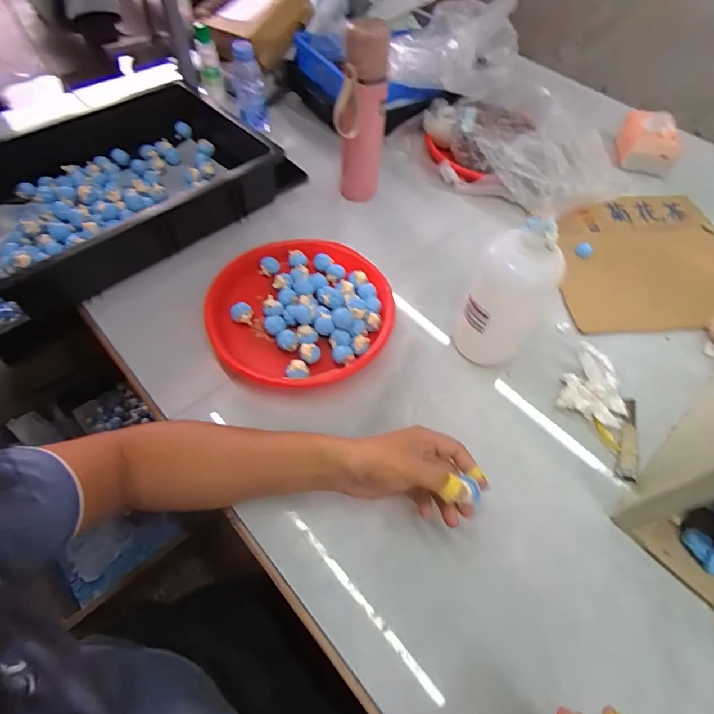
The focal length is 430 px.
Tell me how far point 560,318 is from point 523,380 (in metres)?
0.125

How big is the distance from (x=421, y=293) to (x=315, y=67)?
53.9cm

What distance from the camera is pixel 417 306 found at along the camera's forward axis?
661 millimetres

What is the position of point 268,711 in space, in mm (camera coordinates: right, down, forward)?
(-101, 405, 496)

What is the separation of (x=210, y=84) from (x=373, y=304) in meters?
0.645

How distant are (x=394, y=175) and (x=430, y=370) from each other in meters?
0.422

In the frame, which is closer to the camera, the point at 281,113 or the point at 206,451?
the point at 206,451

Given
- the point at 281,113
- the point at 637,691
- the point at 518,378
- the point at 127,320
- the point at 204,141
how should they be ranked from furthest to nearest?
the point at 281,113
the point at 204,141
the point at 127,320
the point at 518,378
the point at 637,691

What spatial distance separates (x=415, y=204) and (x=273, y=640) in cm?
70.8

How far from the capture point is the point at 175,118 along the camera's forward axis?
0.787 meters

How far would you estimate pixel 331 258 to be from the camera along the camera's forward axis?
0.649 m

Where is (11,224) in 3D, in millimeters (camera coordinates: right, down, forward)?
(-501, -192, 630)

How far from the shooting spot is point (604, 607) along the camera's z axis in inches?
17.37

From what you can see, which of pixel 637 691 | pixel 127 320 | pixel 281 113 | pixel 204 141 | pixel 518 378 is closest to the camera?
pixel 637 691

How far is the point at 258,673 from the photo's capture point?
20.03 inches

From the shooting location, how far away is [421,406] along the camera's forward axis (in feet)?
1.855

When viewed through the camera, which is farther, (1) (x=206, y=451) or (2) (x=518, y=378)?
(2) (x=518, y=378)

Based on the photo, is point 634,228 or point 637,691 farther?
point 634,228

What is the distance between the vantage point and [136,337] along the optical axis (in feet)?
2.343

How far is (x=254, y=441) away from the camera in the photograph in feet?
1.462

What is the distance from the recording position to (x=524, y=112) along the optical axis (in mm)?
756

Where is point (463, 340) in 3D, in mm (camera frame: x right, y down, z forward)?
(150, -23, 612)

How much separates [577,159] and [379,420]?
0.604 m
